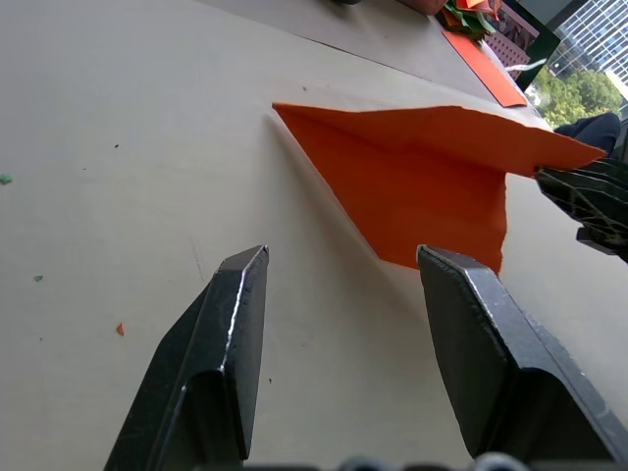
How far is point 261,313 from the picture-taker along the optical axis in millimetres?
87

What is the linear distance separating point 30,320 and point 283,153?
138 mm

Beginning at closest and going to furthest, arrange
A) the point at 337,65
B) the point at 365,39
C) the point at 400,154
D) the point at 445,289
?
the point at 445,289, the point at 400,154, the point at 337,65, the point at 365,39

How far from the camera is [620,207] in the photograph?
0.196 m

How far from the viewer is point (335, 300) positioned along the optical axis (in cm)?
17.7

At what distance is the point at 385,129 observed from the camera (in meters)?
0.198

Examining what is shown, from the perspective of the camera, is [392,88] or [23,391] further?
[392,88]

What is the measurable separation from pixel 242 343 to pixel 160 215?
9.9cm

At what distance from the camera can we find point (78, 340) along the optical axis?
112 mm

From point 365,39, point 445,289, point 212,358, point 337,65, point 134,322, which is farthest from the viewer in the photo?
point 365,39

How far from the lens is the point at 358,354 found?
0.554 feet

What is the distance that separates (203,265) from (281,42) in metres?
0.196

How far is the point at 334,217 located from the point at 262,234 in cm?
4.8

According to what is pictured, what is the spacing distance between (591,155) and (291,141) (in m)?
0.153

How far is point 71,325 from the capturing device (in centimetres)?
11.4

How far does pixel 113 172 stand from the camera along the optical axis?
0.147 metres

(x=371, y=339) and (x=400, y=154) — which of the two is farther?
(x=400, y=154)

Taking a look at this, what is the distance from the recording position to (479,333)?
0.066 meters

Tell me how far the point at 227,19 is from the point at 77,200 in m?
0.177

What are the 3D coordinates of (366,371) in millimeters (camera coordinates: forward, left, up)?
(166, -24, -59)

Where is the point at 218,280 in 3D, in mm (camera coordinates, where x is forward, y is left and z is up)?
(76, 18, -9)

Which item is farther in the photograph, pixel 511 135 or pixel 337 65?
pixel 337 65

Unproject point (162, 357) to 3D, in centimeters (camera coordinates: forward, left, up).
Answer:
(6.2, 2.4, -2.0)
